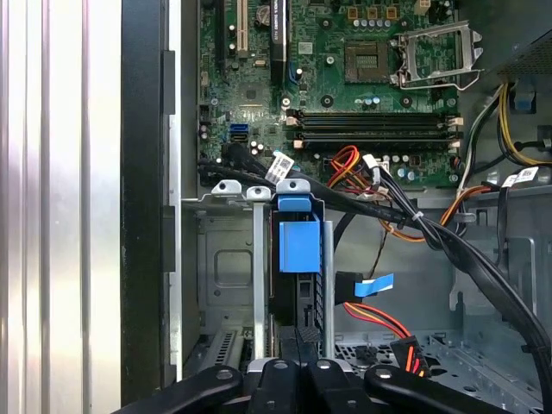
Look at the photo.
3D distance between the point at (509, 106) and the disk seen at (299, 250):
11.6 inches
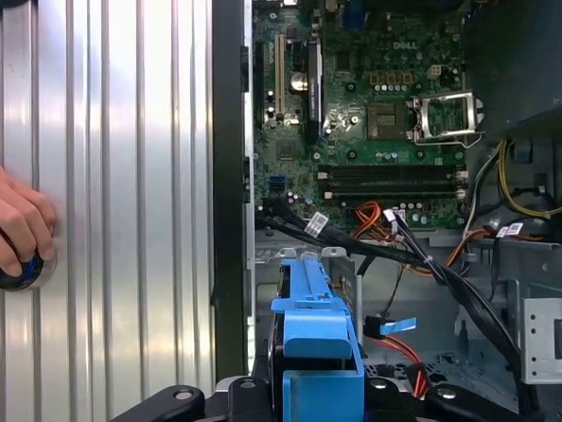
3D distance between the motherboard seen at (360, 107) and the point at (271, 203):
5.9 inches
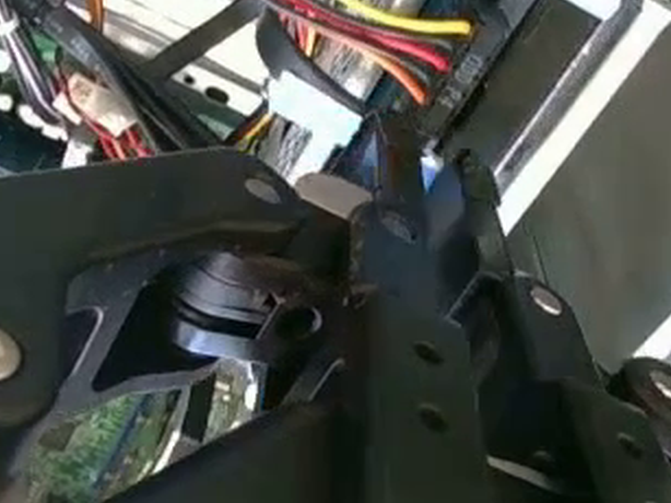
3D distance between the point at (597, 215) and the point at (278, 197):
7.0 inches
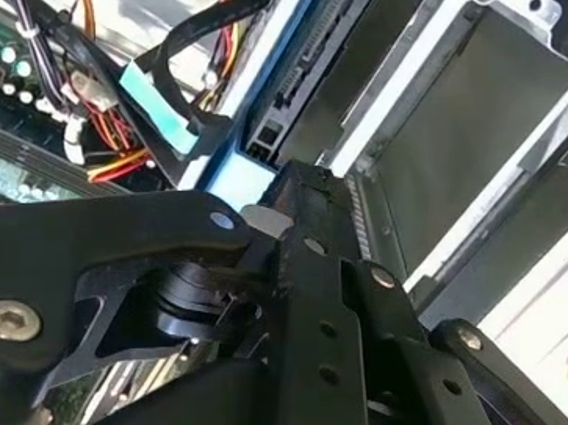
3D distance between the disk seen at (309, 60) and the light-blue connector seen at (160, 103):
1.8 inches
